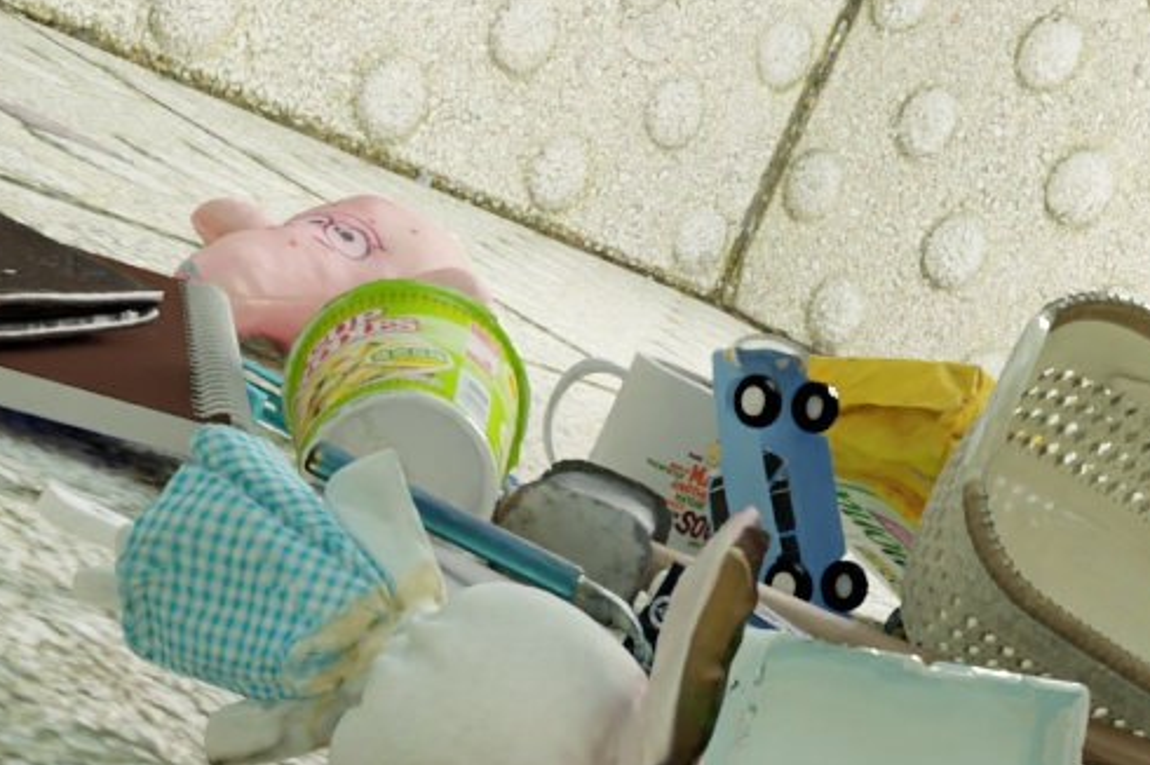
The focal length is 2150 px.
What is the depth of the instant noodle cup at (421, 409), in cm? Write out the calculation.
Edges: (291, 348), (526, 423)
Real span ≈ 9.4 cm
Apparent span = √((526 − 291)² + (423 − 348)²) = 247 px
Distance = focal length × real span / apparent span = 2150 × 9.4 / 247 = 81.8 cm
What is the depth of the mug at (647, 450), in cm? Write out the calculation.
Edges: (673, 363), (674, 547)
Real span ≈ 9.2 cm
Apparent span = √((674 − 673)² + (547 − 363)²) = 184 px
Distance = focal length × real span / apparent span = 2150 × 9.2 / 184 = 107.5 cm
